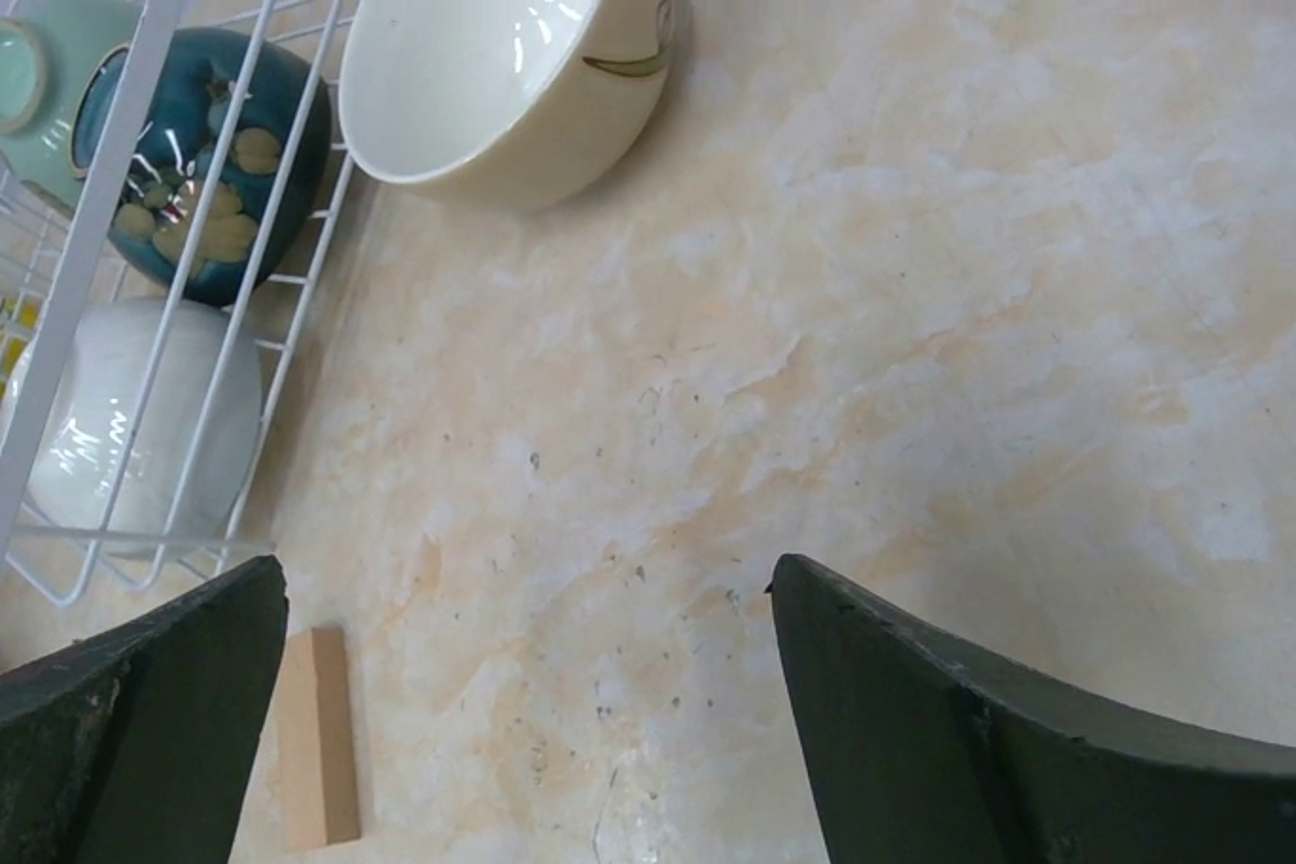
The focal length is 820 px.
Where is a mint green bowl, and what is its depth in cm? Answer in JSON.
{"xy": [35, 57], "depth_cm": 38.1}
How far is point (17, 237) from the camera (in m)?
0.685
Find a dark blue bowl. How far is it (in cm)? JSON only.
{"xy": [169, 171], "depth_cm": 31.5}
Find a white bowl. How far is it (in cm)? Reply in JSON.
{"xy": [498, 89], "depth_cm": 29.9}
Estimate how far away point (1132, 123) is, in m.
0.182
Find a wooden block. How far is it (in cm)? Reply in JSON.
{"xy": [313, 679], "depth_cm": 29.6}
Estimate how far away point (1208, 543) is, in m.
0.158
